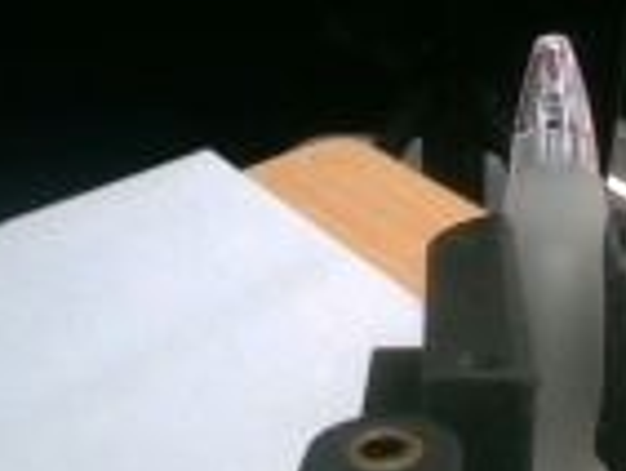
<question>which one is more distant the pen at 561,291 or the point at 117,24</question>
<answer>The point at 117,24 lies farther out.</answer>
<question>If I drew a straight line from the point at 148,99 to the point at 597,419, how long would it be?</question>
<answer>Close to 102 cm.</answer>
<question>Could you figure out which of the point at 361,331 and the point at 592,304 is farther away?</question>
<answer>The point at 361,331.</answer>
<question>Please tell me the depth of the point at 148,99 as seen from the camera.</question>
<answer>Approximately 107 cm.</answer>
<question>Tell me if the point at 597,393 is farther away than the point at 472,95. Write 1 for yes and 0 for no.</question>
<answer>0</answer>
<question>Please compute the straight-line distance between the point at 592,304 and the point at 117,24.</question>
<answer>Estimated: 98 cm.</answer>
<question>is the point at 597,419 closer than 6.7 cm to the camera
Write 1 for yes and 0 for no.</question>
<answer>0</answer>
